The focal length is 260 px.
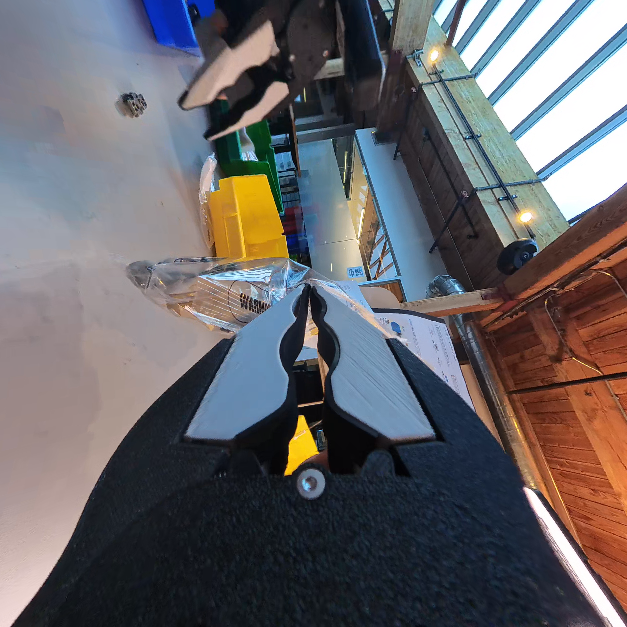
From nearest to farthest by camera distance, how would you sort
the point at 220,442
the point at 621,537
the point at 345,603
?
the point at 345,603 → the point at 220,442 → the point at 621,537

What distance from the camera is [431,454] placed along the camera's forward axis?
0.060 metres

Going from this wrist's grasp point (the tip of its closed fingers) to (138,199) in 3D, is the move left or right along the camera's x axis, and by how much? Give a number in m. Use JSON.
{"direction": "left", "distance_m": 0.166}

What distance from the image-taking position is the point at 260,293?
149 millimetres

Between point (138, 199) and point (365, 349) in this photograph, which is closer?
point (365, 349)

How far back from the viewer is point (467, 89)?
166.31 inches

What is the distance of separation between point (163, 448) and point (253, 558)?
33mm

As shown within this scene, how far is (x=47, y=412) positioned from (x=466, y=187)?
452.7cm

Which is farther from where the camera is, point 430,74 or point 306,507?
point 430,74

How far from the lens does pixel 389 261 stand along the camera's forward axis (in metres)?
4.850

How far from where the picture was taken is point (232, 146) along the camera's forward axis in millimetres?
537

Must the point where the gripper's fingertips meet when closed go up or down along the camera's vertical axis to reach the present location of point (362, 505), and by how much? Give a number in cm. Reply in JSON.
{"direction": "down", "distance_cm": 5.0}

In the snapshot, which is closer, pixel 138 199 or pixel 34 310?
pixel 34 310

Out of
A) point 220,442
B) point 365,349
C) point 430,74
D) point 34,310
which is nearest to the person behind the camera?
point 220,442

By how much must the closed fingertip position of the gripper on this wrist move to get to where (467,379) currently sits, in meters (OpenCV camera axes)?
(2.220, 0.970, 3.648)

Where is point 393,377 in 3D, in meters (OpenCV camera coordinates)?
(0.024, 0.019, 0.080)

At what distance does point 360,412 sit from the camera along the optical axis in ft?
0.229

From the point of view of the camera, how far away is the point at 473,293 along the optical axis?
288.7 centimetres

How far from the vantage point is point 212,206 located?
0.436 meters

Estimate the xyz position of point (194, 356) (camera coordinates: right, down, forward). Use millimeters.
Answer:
(-140, 50, 308)

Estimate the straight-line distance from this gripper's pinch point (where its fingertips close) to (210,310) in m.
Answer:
0.060

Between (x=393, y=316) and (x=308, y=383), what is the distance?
1905 mm

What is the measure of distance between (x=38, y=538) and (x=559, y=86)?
5.696 meters

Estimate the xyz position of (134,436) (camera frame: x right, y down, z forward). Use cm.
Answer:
(-4.3, 3.0, 6.4)

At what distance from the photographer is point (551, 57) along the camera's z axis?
12.002 ft

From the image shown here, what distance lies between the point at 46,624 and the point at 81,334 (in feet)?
0.556

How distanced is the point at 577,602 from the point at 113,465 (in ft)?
0.289
